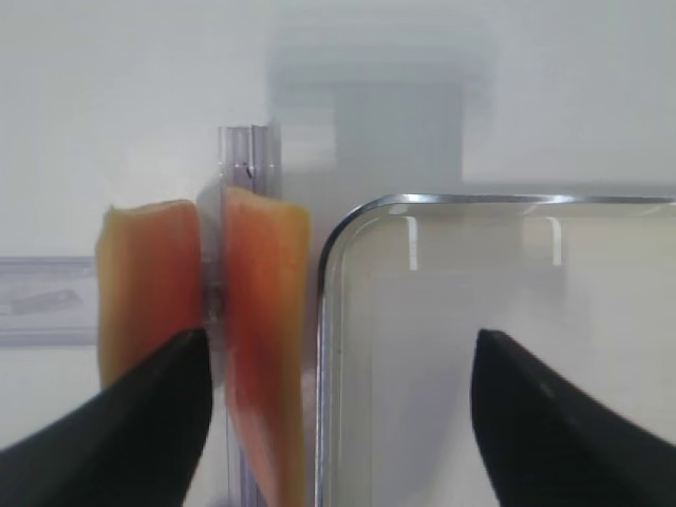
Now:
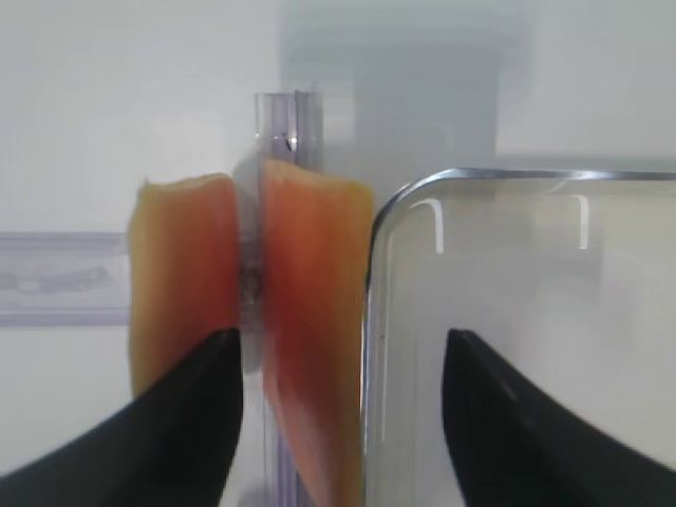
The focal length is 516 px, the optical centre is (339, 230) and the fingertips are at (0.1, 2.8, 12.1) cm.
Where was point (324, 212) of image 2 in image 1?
[276, 236]
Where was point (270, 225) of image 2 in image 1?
[229, 247]
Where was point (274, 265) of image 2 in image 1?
[232, 284]
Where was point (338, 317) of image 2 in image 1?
[287, 333]
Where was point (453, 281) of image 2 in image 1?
[412, 297]
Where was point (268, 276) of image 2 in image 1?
[228, 294]
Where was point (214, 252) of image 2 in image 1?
[175, 270]
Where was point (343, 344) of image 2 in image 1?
[290, 359]
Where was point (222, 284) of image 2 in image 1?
[182, 300]
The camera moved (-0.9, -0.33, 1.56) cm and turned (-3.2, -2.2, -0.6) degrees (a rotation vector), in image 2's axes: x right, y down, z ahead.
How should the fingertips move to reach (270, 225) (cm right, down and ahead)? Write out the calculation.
Same point in image 1: (229, 247)
Lens distortion: small
With the camera's turn undone = (229, 247) rotated by (3.2, 2.2, 0.6) degrees = (250, 217)
Parallax in x = 250 - 270 = -20 px
Pixels from centre = 250 - 339 = -89 px
Depth = (focal length * move right - pixels from centre * move ahead) / parallax = (516 * (-0.9) - (-89) * 1.56) / (-20) = (-464.4 - (-138.84)) / (-20) = -325.56 / (-20) = 16.3 cm
Right of the camera = (x - centre x) * depth / focal length = (270 - 339) * 16.3 / 516 = -2.2 cm
Down from the camera = (y - centre y) * depth / focal length = (225 - 230) * 16.3 / 516 = -0.2 cm
Offset = (right, down, depth) - fingertips = (-2.2, -0.2, 16.3) - (0.1, 2.8, 12.1) = (-2.3, -3.0, 4.2) cm
Would closing now pinch that exact spot? no
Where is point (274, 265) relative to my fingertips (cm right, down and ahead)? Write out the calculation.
Same point in image 1: (232, 284)
Lens distortion: small
With the camera's turn undone = (232, 284) rotated by (3.2, 2.2, 0.6) degrees = (253, 254)
Parallax in x = 253 - 274 = -21 px
Pixels from centre = 253 - 339 = -86 px
Depth = (focal length * move right - pixels from centre * move ahead) / parallax = (516 * (-0.9) - (-86) * 1.56) / (-21) = (-464.4 - (-134.16)) / (-21) = -330.24 / (-21) = 15.7 cm
Right of the camera = (x - centre x) * depth / focal length = (274 - 339) * 15.7 / 516 = -2.0 cm
Down from the camera = (y - centre y) * depth / focal length = (265 - 230) * 15.7 / 516 = 1.1 cm
Offset = (right, down, depth) - fingertips = (-2.0, 1.1, 15.7) - (0.1, 2.8, 12.1) = (-2.1, -1.7, 3.6) cm
Would closing now pinch that exact spot? no
